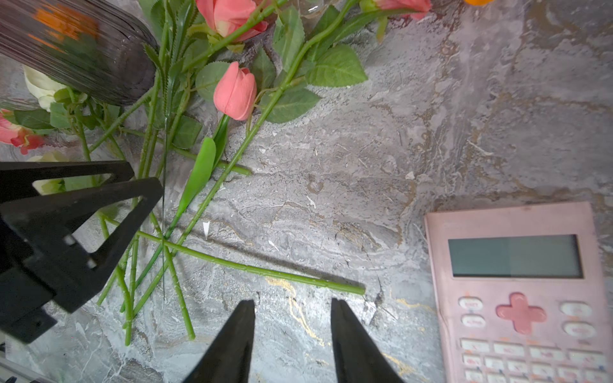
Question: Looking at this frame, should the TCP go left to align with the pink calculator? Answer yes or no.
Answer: No.

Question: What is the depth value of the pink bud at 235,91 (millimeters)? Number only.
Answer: 191

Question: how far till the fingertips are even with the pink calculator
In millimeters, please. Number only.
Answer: 37

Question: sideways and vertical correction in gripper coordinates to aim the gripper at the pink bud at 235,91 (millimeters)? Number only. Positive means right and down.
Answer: (-55, -75)

